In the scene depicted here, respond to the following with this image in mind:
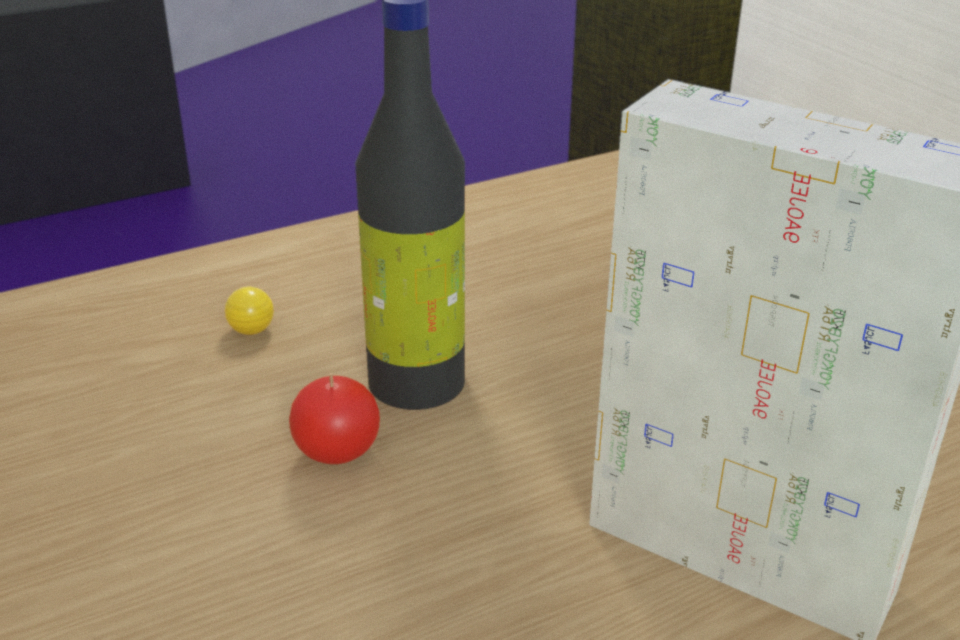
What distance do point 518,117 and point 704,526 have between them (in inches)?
97.78

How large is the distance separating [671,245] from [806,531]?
0.609 ft

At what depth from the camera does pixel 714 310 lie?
0.601m

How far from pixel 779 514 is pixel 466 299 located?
15.82 inches

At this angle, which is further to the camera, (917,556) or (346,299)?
(346,299)

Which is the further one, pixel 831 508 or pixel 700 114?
pixel 831 508

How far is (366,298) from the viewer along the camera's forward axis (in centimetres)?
80.8

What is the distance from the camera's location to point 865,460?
23.30 inches

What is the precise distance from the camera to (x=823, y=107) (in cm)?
117.4

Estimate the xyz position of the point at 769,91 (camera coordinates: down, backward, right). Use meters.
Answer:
(-0.255, -1.241, 0.324)

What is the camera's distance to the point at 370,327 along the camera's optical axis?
2.682 ft

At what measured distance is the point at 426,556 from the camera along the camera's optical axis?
70.9 centimetres

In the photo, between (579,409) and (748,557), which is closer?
(748,557)

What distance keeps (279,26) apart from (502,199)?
2710 millimetres

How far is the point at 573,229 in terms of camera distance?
1.084 m

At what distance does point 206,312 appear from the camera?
37.48 inches

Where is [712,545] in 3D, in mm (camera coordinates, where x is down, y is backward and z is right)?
(138, -681, 143)
